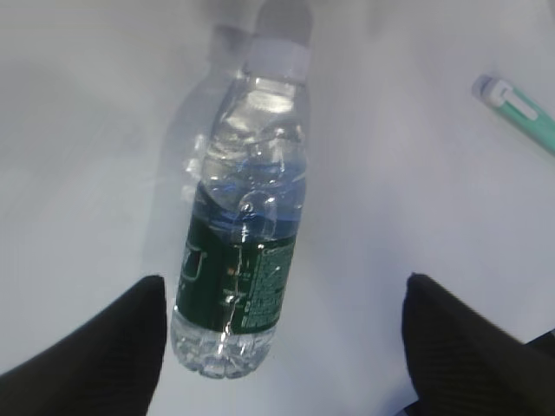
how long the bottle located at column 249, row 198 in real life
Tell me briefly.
Somewhere around 7.1 inches.

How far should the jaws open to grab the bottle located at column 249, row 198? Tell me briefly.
My estimate is 2.2 inches.

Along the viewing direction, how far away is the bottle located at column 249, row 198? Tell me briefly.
About 8.4 inches.

